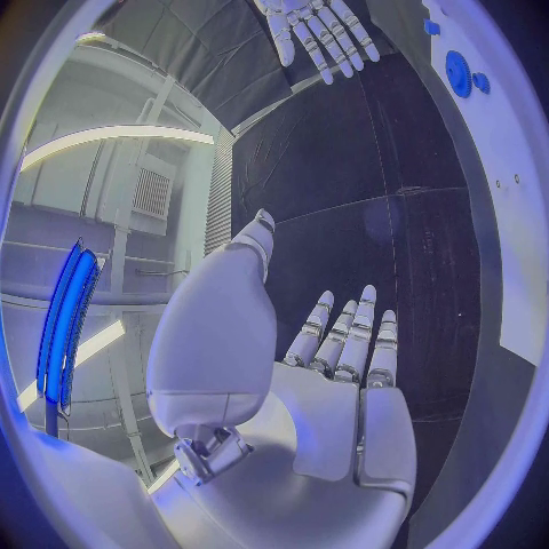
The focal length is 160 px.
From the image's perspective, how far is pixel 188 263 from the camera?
1.652m

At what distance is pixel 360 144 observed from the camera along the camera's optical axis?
22.51 inches

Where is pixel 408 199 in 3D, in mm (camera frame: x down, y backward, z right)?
(-251, -464, 536)

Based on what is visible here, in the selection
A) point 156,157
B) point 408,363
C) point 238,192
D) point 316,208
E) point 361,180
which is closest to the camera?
point 408,363

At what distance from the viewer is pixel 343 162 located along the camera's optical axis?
63.0 centimetres

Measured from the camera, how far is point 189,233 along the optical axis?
1.681 meters

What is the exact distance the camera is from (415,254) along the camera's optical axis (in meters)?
0.454

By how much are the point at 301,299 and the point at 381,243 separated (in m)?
0.420

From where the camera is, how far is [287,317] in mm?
791

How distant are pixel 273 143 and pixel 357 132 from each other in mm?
537

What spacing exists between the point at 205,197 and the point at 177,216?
0.832 metres

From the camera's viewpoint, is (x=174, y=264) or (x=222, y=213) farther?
(x=174, y=264)

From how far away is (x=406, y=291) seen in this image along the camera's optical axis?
471mm

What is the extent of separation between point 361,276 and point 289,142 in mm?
749

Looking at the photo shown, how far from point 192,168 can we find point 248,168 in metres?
1.404

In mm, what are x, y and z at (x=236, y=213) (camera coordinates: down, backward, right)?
(-377, -1090, -303)

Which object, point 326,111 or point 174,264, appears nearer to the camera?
point 326,111

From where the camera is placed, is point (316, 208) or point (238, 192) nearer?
point (316, 208)

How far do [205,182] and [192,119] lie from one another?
4.060 ft

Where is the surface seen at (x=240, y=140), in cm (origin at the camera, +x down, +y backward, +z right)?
(-91.9, -109.0, -30.4)

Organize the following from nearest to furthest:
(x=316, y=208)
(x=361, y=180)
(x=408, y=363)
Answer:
(x=408, y=363) < (x=361, y=180) < (x=316, y=208)

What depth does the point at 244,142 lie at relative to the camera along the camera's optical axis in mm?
1061

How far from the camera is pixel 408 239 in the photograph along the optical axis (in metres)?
0.471
